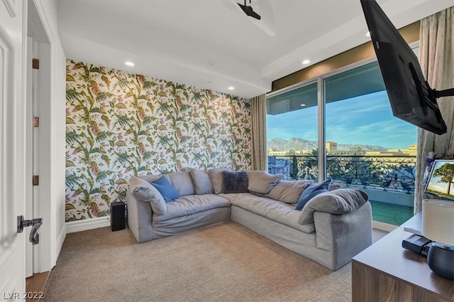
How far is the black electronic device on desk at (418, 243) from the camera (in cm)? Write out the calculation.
Endpoints: (402, 240), (428, 250)
Physical size: about 15.5 cm
Size in the image = sqrt((428 - 402)^2 + (250 - 240)^2) = 28 px
Focal length: about 200 px
Depth = focal length * physical size / size in the image = 200 * 15.5 / 28 = 110.7 cm
